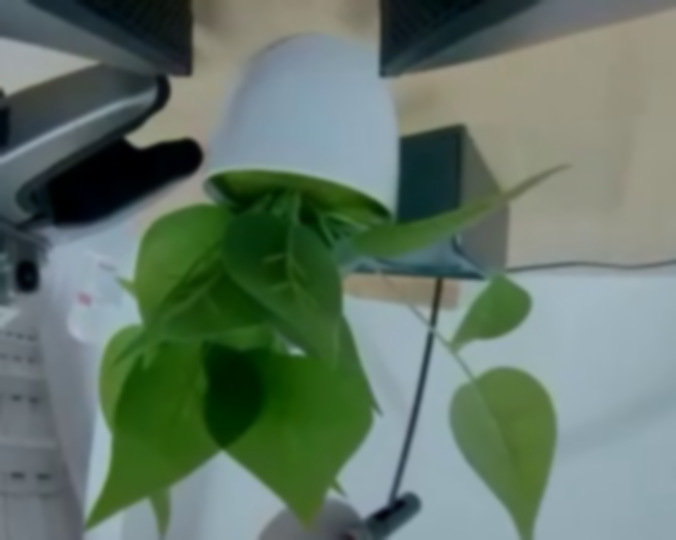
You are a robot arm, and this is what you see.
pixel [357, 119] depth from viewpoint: 5.4 inches.
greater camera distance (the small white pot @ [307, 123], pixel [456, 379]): Pixel [456, 379].
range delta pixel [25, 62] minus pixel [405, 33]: 3.7 inches.
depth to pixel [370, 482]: 28.6 inches.
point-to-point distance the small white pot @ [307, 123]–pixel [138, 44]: 3.2 inches.
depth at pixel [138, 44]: 2.1 inches.
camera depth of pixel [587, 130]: 7.1 inches.
